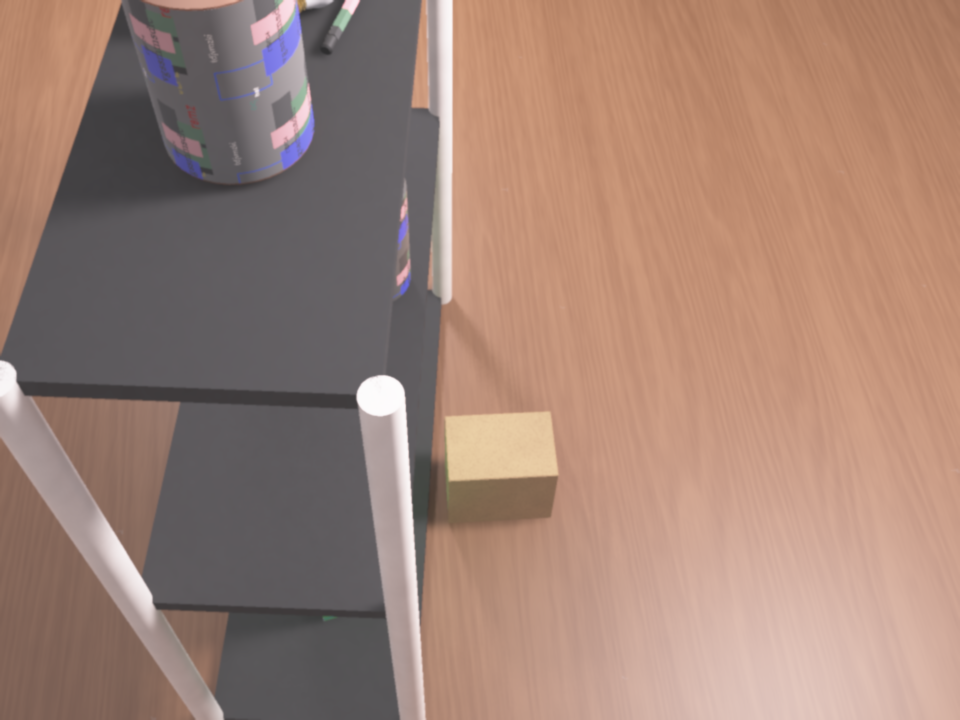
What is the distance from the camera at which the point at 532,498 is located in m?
0.960

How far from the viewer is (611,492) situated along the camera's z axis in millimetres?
1013

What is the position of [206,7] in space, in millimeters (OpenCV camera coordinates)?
(-110, -142, 433)

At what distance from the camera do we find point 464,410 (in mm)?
1060

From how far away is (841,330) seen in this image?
112.6cm

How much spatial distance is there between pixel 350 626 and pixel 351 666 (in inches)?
1.37

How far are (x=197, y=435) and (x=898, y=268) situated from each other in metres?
0.801

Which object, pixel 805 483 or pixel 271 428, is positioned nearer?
pixel 271 428

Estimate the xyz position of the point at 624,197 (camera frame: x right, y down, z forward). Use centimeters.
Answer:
(16.5, -18.5, 122.4)

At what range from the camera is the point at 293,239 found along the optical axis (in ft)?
1.654

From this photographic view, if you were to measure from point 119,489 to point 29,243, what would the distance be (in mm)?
333

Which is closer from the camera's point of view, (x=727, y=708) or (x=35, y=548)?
(x=727, y=708)

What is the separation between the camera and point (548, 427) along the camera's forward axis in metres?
0.953

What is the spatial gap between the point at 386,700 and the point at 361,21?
0.553 m

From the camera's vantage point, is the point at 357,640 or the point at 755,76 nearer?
the point at 357,640

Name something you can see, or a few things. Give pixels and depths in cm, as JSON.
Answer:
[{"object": "box", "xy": [500, 467], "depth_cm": 92.9}]

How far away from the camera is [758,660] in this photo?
0.925m

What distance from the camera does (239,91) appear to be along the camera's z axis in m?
0.472
